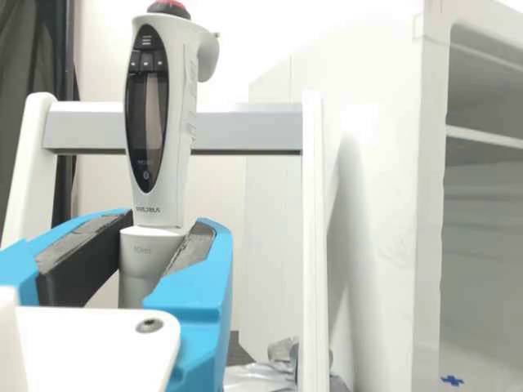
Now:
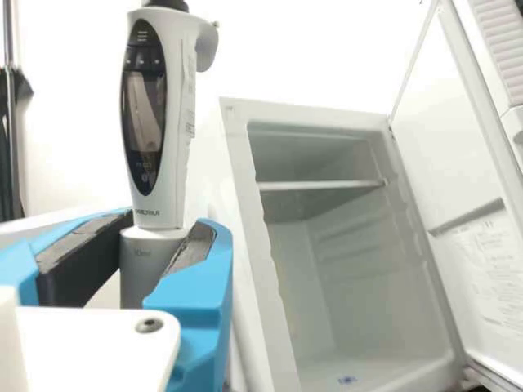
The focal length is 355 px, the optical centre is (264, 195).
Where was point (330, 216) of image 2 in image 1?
[455, 174]
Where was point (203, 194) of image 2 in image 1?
[338, 120]
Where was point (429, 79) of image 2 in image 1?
out of view
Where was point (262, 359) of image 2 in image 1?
[401, 366]
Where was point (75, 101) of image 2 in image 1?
out of view
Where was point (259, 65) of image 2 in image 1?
out of view
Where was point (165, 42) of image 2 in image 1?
moved
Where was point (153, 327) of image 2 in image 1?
on the gripper
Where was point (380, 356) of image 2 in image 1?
[480, 352]
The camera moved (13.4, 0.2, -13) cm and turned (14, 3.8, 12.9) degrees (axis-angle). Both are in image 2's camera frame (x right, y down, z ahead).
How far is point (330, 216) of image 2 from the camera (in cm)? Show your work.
Same point in image 1: (455, 174)
Lens distortion: small
With the camera's turn undone = (455, 174) rotated by (-14, -3.8, -12.9) degrees = (426, 221)
Disparity in x = 426 − 330 = 96 px
Pixels from centre = 426 − 264 = 162 px
Depth = (focal length × move right − pixels from centre × move ahead) ÷ disparity = (355 × 13.4 − 162 × (-13)) ÷ 96 = (4757 − (-2106)) ÷ 96 = 6863 ÷ 96 = 71.5 cm
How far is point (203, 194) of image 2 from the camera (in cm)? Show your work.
Same point in image 1: (338, 120)
Lens distortion: small
With the camera's turn undone = (338, 120) rotated by (-14, -3.8, -12.9) degrees = (304, 196)
Disparity in x = 304 − 203 = 101 px
Pixels from centre = 304 − 264 = 40 px
Depth = (focal length × move right − pixels from centre × move ahead) ÷ disparity = (355 × 13.4 − 40 × (-13)) ÷ 101 = (4757 − (-520)) ÷ 101 = 5277 ÷ 101 = 52.2 cm
